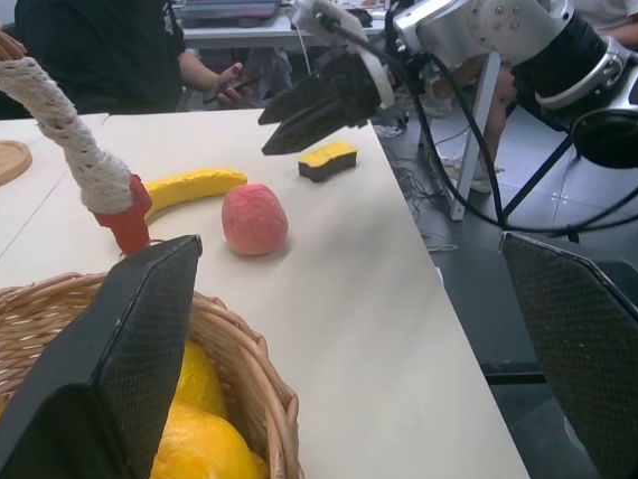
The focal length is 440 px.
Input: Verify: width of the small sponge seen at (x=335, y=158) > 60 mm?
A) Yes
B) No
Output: B
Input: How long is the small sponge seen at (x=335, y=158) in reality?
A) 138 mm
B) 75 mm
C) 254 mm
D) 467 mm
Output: B
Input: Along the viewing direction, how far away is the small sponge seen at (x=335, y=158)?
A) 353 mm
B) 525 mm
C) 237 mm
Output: B
